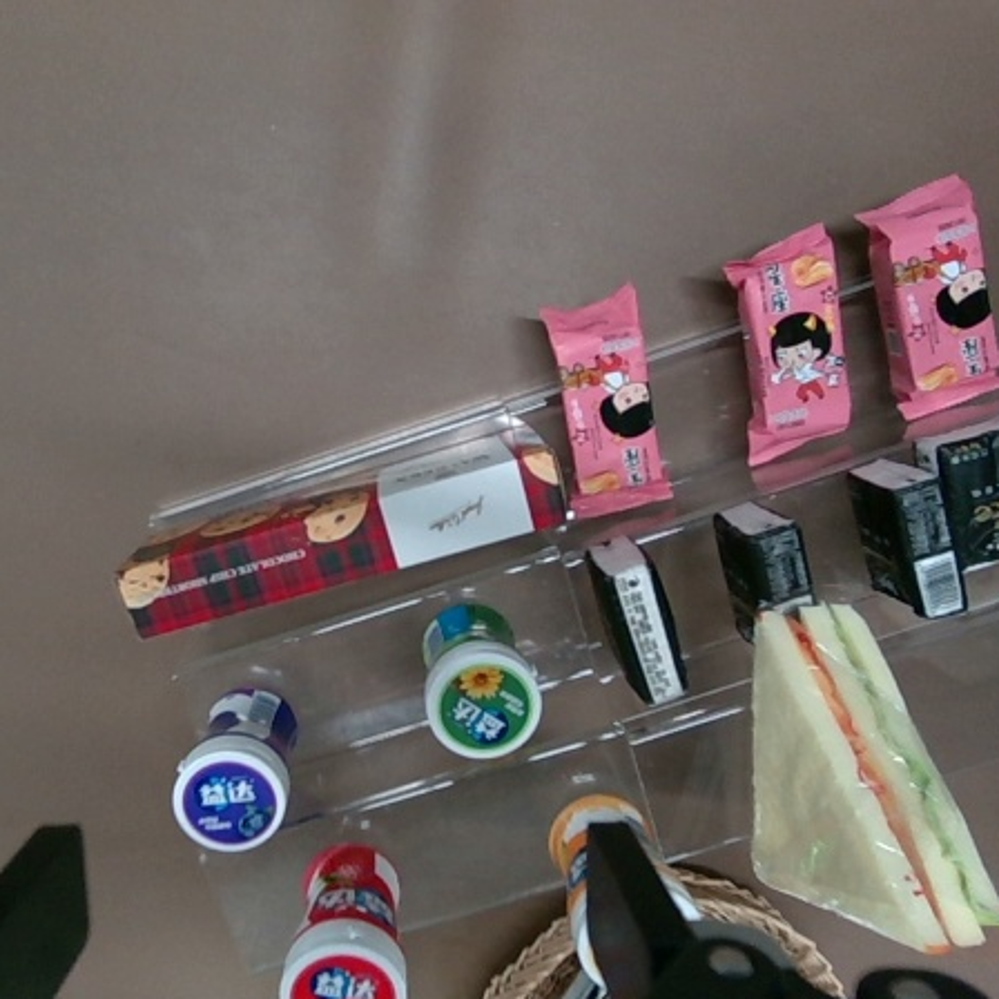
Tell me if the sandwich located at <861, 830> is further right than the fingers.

yes

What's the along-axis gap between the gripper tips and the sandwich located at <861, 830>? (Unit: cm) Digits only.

18.8

